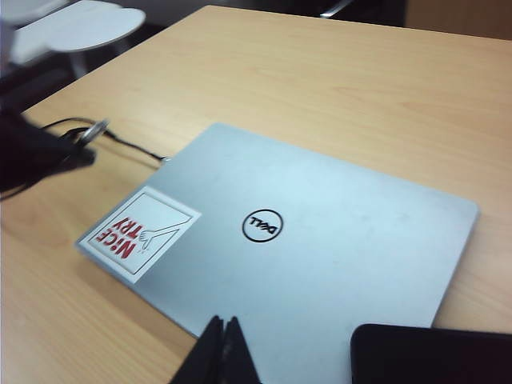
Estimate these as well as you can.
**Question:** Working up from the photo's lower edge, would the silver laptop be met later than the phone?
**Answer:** Yes

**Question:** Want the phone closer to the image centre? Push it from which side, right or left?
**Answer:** Right

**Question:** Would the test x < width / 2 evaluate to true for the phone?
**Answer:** No

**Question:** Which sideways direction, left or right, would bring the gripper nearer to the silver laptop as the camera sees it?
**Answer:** Right

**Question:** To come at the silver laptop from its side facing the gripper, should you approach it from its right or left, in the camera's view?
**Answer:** Left

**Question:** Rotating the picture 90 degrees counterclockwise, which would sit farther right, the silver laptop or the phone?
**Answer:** The phone

